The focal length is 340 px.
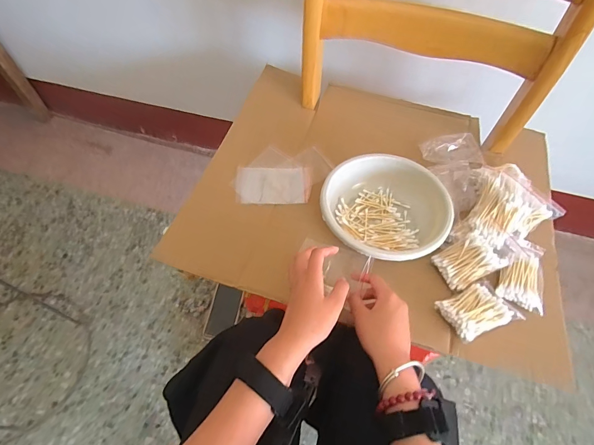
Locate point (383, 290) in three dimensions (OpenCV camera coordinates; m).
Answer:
(0.105, 0.082, 0.416)

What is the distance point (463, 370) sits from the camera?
34.25 inches

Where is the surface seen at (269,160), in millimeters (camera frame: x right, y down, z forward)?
(-52, -117, 647)

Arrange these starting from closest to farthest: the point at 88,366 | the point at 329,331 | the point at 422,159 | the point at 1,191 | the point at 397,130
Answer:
the point at 329,331 < the point at 422,159 < the point at 397,130 < the point at 88,366 < the point at 1,191

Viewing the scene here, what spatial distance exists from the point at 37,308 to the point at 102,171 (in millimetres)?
505

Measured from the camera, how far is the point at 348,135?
2.319 ft

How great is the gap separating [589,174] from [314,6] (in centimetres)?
118.3

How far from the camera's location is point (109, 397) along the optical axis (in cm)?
81.9

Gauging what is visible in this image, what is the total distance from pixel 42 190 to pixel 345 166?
1111 mm

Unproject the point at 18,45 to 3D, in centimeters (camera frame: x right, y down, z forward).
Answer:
(-98.5, -62.8, 121.9)

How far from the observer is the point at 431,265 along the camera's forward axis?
525 millimetres

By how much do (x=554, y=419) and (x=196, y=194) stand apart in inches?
37.85

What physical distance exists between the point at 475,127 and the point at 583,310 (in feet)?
2.18

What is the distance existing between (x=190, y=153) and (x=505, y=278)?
3.546ft

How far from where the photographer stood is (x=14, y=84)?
1.24 metres

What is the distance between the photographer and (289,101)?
28.34 inches

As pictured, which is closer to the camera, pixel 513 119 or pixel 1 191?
pixel 513 119

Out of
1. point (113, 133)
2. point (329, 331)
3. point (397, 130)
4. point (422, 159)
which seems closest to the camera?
point (329, 331)

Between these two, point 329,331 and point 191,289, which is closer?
point 329,331

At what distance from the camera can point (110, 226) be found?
1087mm

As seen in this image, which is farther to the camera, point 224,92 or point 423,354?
point 224,92

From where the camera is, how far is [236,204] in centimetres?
59.8

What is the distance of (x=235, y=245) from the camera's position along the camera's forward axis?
556mm
